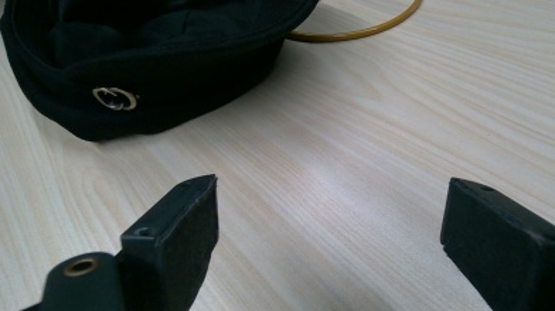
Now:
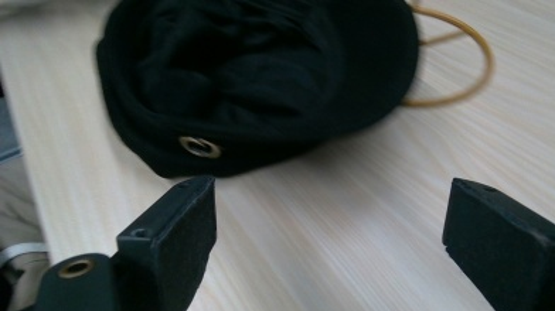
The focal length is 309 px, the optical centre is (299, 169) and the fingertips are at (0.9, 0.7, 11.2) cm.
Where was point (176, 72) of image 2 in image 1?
[79, 25]
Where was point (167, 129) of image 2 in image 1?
[77, 82]
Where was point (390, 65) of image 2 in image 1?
out of view
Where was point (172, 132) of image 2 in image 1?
[82, 85]
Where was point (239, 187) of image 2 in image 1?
[170, 139]
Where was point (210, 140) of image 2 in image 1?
[124, 88]
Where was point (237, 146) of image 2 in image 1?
[152, 89]
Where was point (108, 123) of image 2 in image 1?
[25, 99]
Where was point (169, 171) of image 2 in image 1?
[93, 135]
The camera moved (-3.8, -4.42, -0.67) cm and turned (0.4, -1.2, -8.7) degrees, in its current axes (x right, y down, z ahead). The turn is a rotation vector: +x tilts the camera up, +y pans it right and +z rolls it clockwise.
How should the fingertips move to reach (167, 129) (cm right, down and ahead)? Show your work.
Same point in image 1: (77, 82)
Lens distortion: small
Corrected for the turn = (77, 82) rotated by (-0.4, 1.2, 8.7) degrees = (102, 54)
Shift in y = 54 − 129 = -75 px
Pixels from centre = 54 − 169 = -115 px
Depth = (focal length × move down − pixels from centre × move ahead) ÷ shift = (309 × (-4.42) − (-115) × (-0.67)) ÷ (-75) = (-1365.78 − 77.05) ÷ (-75) = -1442.83 ÷ (-75) = 19.2 cm
Right of the camera = (x − centre x) × depth ÷ focal length = (167 − 299) × 19.2 ÷ 309 = -8.2 cm
Down from the camera = (y − centre y) × depth ÷ focal length = (129 − 169) × 19.2 ÷ 309 = -2.5 cm
Offset = (right, down, depth) − fingertips = (-8.2, -2.5, 19.2) − (0.9, 0.7, 11.2) = (-9.1, -3.2, 8.0) cm
Between the fingers? no
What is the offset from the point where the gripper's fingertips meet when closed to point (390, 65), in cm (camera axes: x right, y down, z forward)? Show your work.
Same point in image 1: out of view, so can't triangulate
Depth by eye ≈ 19.8 cm
Right of the camera = (x − centre x) × depth ÷ focal length = (390 − 299) × 19.8 ÷ 309 = 5.8 cm
Down from the camera = (y − centre y) × depth ÷ focal length = (65 − 169) × 19.8 ÷ 309 = -6.7 cm
Offset = (right, down, depth) − fingertips = (5.8, -6.7, 19.8) − (0.9, 0.7, 11.2) = (4.9, -7.4, 8.6) cm
Between the fingers? no
